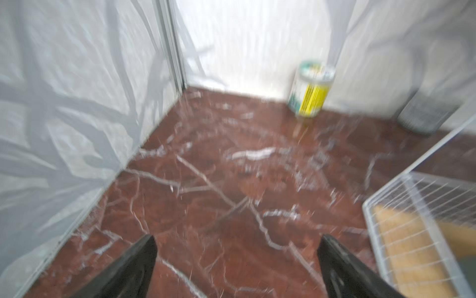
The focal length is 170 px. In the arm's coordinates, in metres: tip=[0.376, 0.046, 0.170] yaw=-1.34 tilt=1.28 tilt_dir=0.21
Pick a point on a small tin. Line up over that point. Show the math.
Small tin: pixel (310, 89)
Going straight down, the gripper lands at: (228, 289)
Error right in the picture ≈ 0.162 m
Error up in the picture ≈ 0.308 m
Picture right, in the arm's axes = (cos(yaw), sin(yaw)) = (cos(-1.34), sin(-1.34)) = (0.229, -0.973)
Picture up, in the arm's axes = (-sin(yaw), cos(yaw)) = (0.973, 0.229)
Move = error right * picture right + error up * picture up = 0.162 * (0.229, -0.973) + 0.308 * (0.973, 0.229) = (0.337, -0.087) m
Target = tip + move = (0.376, 0.046) + (0.337, -0.087) = (0.713, -0.041) m
Distance to move = sqrt(0.337^2 + (-0.087)^2) = 0.348 m
Lined up before the move (within 0.02 m)? 0.348 >= 0.02, so no
